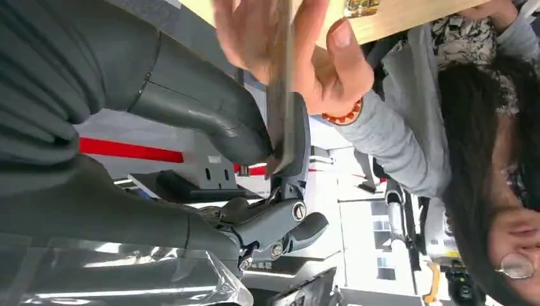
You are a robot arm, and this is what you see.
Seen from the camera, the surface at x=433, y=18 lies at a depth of 472 mm.
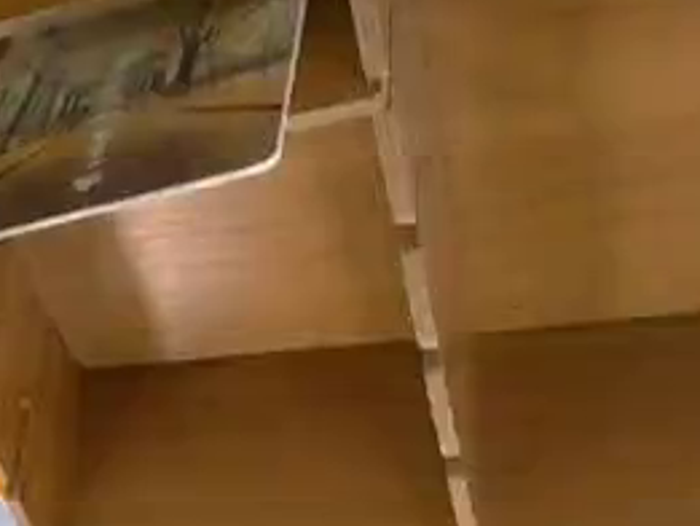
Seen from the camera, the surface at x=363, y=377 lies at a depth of 289 mm.
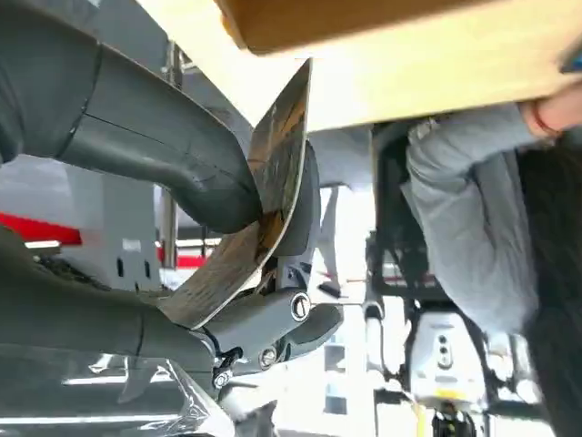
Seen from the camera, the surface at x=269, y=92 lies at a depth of 475 mm.
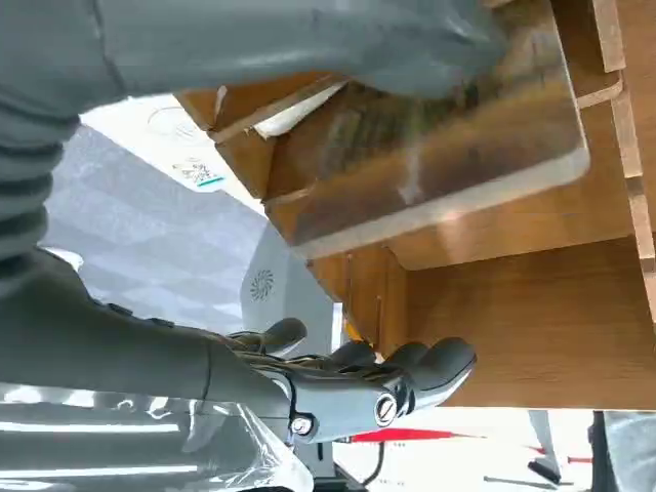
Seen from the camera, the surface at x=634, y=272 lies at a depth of 168 mm.
